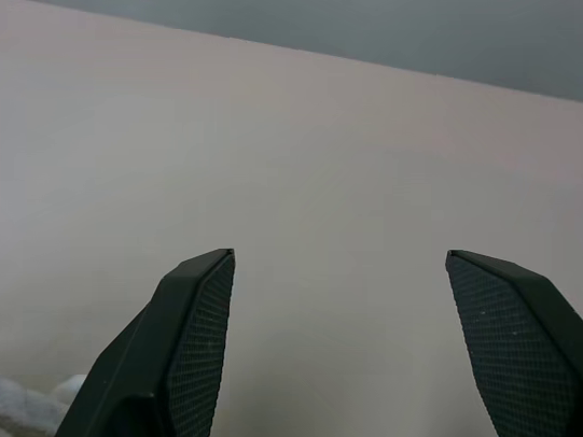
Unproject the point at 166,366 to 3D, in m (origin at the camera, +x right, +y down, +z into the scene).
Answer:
(-0.017, 0.021, 0.059)

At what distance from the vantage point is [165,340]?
0.06 metres

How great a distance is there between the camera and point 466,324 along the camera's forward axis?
0.302ft

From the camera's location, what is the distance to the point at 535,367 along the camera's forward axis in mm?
66

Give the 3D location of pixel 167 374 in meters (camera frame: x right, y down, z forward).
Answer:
(-0.017, 0.022, 0.059)

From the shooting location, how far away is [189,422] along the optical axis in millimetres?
65

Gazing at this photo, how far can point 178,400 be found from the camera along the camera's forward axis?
0.06 m

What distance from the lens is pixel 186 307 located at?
69mm

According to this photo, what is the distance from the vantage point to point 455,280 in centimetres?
9.7

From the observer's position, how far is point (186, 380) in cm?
6.5

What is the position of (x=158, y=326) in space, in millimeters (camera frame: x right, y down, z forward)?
(-20, 17, 65)

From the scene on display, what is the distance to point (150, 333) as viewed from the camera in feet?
0.21
